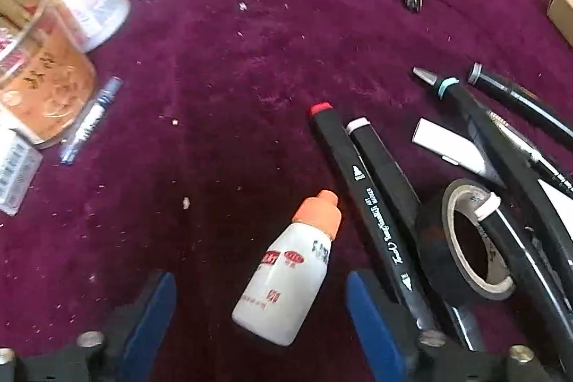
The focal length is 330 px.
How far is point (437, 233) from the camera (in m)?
0.117
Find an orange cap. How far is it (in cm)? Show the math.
Pixel: (319, 211)
Opposite edges: (302, 202), (340, 219)
Size in pixels = √((340 - 302)² + (219 - 202)²) = 42 px
Actual size ≈ 1.9 cm
Distance = focal length · actual size / size in pixels = 330 · 1.9 / 42 = 14.9 cm
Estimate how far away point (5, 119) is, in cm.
15.7
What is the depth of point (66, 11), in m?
0.183
